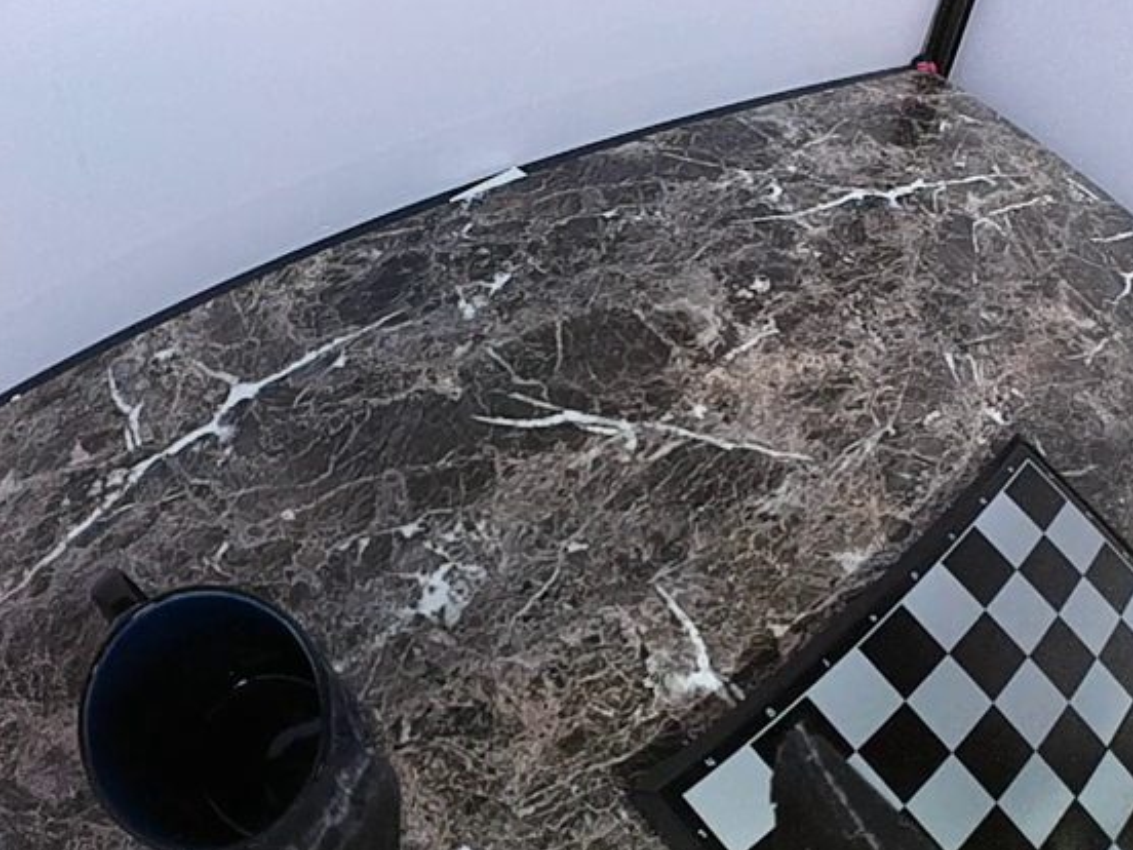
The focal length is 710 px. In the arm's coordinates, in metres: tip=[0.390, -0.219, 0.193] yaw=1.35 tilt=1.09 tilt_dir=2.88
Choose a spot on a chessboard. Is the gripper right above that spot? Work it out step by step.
Chessboard: pixel (1014, 686)
Spot straight below the gripper: (557, 844)
Gap right in the image ≈ 0.201 m
Gap up in the image ≈ 0.043 m
Image right, in the arm's axes = (cos(yaw), sin(yaw)) = (cos(1.35), sin(1.35)) = (0.219, 0.976)
Image up, in the arm's axes = (-sin(yaw), cos(yaw)) = (-0.976, 0.219)
Move = gap right × image right + gap up × image up = 0.201 × (0.219, 0.976) + 0.043 × (-0.976, 0.219) = (0.002, 0.206) m
Target = tip + move = (0.390, -0.219) + (0.002, 0.206) = (0.392, -0.013) m
Distance to move = √(0.002² + 0.206²) = 0.206 m
Lined up (within 0.02 m)? 0.206 ≥ 0.02, so no
